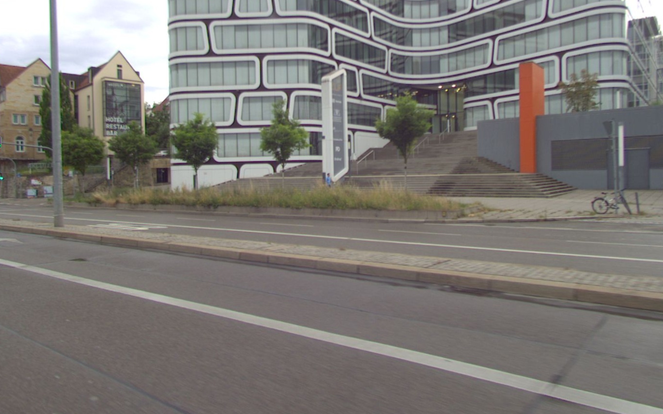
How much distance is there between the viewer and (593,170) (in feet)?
117

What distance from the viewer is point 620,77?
157ft

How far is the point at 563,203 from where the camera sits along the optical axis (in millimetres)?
26368

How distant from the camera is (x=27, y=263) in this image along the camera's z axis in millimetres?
9973

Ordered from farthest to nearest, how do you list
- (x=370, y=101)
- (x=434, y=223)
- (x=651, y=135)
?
(x=370, y=101) > (x=651, y=135) > (x=434, y=223)

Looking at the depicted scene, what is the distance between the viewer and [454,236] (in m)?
15.8

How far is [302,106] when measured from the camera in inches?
1889

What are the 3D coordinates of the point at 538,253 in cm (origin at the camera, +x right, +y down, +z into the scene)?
(457, 98, 1104)

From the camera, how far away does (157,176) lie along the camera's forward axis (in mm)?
73519

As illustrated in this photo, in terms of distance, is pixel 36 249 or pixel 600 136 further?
pixel 600 136

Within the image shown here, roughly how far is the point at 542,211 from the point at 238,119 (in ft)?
107

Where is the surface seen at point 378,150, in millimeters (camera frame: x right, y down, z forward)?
(5360, -6325, 55703)

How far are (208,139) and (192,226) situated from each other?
13352mm

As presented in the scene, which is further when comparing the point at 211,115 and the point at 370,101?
the point at 370,101

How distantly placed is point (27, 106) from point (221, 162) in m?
41.7

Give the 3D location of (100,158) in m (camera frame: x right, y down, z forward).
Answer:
(-20.91, -4.23, 42.55)

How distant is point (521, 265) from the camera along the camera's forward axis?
9.28 meters

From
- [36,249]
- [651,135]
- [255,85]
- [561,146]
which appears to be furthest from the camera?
[255,85]

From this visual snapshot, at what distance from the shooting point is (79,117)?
74365 mm

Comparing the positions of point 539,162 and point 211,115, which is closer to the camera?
point 539,162

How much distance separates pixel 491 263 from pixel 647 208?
57.6ft

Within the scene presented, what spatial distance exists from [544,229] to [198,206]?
19.8 metres

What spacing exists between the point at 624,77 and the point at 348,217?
130 feet
